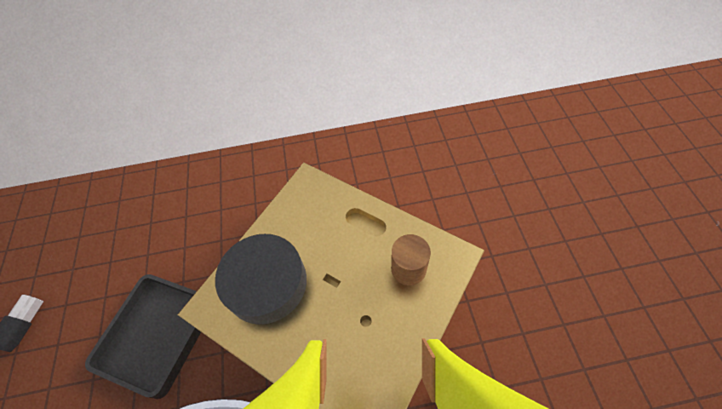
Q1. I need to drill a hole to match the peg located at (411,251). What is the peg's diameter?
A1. 0.021 m

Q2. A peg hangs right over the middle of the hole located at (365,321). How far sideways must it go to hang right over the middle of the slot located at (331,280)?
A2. 0.031 m

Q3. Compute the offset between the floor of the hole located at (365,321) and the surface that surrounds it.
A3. 0.008 m

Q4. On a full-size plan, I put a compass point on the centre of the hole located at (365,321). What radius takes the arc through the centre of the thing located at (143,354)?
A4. 0.140 m

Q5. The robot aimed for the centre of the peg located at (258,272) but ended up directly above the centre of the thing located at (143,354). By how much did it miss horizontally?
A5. 0.084 m

